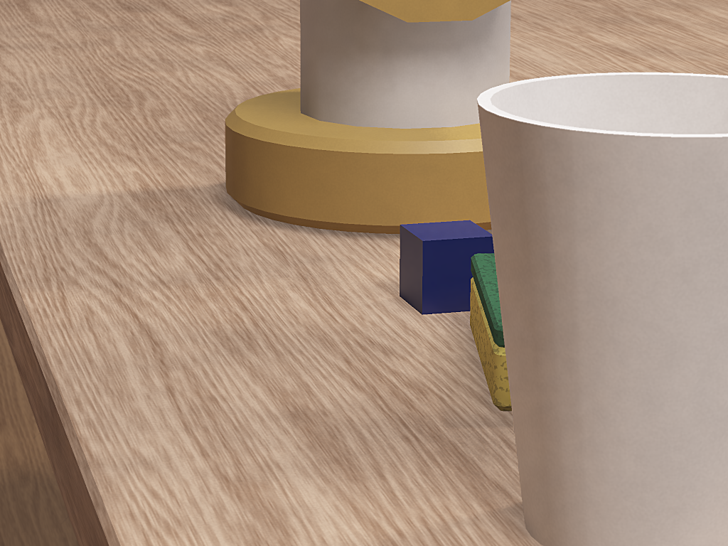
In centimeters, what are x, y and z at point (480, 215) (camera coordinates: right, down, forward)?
(4.3, -2.1, 81.5)

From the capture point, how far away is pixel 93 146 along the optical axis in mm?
990

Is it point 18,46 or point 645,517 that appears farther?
point 18,46

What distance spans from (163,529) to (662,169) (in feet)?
0.495

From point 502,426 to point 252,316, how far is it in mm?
135

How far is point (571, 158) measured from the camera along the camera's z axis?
47.0 cm

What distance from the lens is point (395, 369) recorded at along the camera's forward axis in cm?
65.3

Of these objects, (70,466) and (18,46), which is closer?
(70,466)

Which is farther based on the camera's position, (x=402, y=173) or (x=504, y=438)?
(x=402, y=173)

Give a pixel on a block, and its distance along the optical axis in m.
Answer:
(439, 264), 0.710 m

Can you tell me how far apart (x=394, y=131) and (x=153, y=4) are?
0.688 meters

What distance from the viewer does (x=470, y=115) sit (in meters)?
0.839

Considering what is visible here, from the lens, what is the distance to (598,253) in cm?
47.4

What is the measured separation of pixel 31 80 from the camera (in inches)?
46.06

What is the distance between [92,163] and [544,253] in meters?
0.498

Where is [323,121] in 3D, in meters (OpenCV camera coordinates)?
(-0.015, -0.058, 0.844)

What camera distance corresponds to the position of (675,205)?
46.6cm

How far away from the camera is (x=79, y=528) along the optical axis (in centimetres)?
58.1
